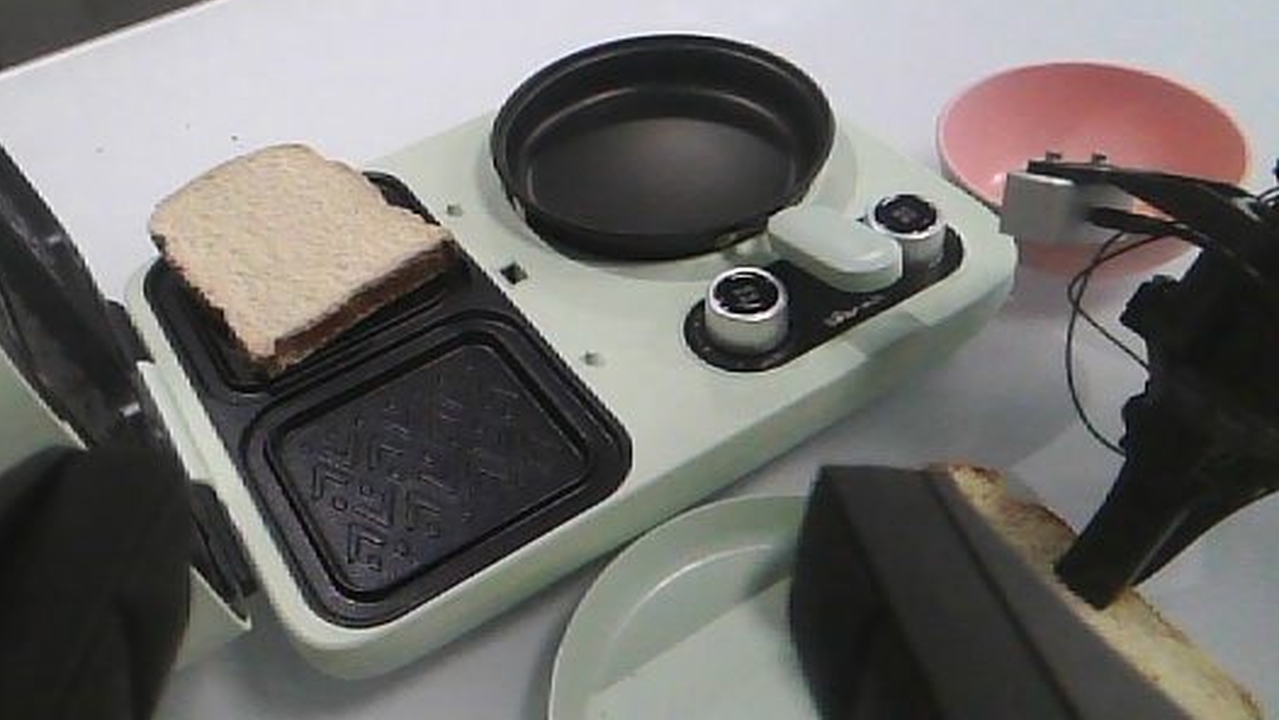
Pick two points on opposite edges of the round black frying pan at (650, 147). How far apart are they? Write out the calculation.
True size ≈ 16.4 cm
Edges: (492, 147), (830, 147)
Size in pixels = 830 - 492 = 338 px
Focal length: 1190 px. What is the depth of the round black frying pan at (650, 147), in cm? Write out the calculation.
Depth = focal length · true size / size in pixels = 1190 · 16.4 / 338 = 57.7 cm
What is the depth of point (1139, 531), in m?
0.397
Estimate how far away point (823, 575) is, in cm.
10.3
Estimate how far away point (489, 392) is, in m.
0.501
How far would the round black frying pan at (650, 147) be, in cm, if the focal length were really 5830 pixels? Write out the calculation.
Depth = focal length · true size / size in pixels = 5830 · 16.4 / 338 = 282.9 cm
